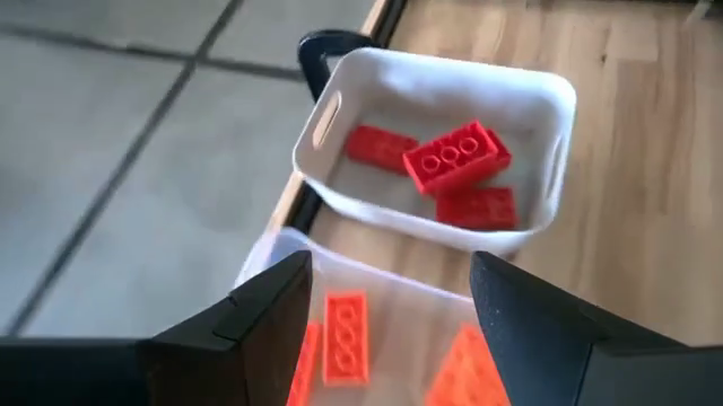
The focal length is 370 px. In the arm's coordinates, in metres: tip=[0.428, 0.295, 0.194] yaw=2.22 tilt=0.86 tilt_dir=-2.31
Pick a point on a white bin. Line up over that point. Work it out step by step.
White bin: pixel (415, 95)
Going straight down, the gripper lands at: (433, 350)
Error right in the image: about 0.005 m, after correcting for the viewing angle (in raw pixels, the point is left of the landing spot)
Error up in the image: about 0.230 m
Image right, in the arm's axes = (cos(yaw), sin(yaw)) = (cos(2.22), sin(2.22)) = (-0.605, 0.797)
Image up, in the arm's axes = (-sin(yaw), cos(yaw)) = (-0.797, -0.605)
Move = error right * image right + error up * image up = 0.005 * (-0.605, 0.797) + 0.230 * (-0.797, -0.605) = (-0.186, -0.135) m
Target = tip + move = (0.428, 0.295) + (-0.186, -0.135) = (0.242, 0.160) m
Distance to move = sqrt((-0.186)^2 + (-0.135)^2) = 0.230 m
Lined up before the move (within 0.02 m)? 0.230 >= 0.02, so no
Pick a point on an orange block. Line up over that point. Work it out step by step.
Orange block: pixel (468, 385)
Going straight down, the gripper lands at: (433, 350)
Error right in the image: about 0.022 m
Error up in the image: about -0.026 m
Image right, in the arm's axes = (cos(yaw), sin(yaw)) = (cos(2.22), sin(2.22)) = (-0.605, 0.797)
Image up, in the arm's axes = (-sin(yaw), cos(yaw)) = (-0.797, -0.605)
Move = error right * image right + error up * image up = 0.022 * (-0.605, 0.797) + (-0.026) * (-0.797, -0.605) = (0.007, 0.033) m
Target = tip + move = (0.428, 0.295) + (0.007, 0.033) = (0.435, 0.328) m
Distance to move = sqrt(0.007^2 + 0.033^2) = 0.034 m
Lined up before the move (within 0.02 m)? 0.034 >= 0.02, so no
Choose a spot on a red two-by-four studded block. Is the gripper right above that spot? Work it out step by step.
Red two-by-four studded block: pixel (478, 209)
Going straight down, the gripper lands at: (433, 350)
Error right in the image: about 0.048 m
Error up in the image: about 0.106 m
Image right, in the arm's axes = (cos(yaw), sin(yaw)) = (cos(2.22), sin(2.22)) = (-0.605, 0.797)
Image up, in the arm's axes = (-sin(yaw), cos(yaw)) = (-0.797, -0.605)
Move = error right * image right + error up * image up = 0.048 * (-0.605, 0.797) + 0.106 * (-0.797, -0.605) = (-0.114, -0.026) m
Target = tip + move = (0.428, 0.295) + (-0.114, -0.026) = (0.314, 0.269) m
Distance to move = sqrt((-0.114)^2 + (-0.026)^2) = 0.117 m
Lined up (within 0.02 m)? 0.117 >= 0.02, so no
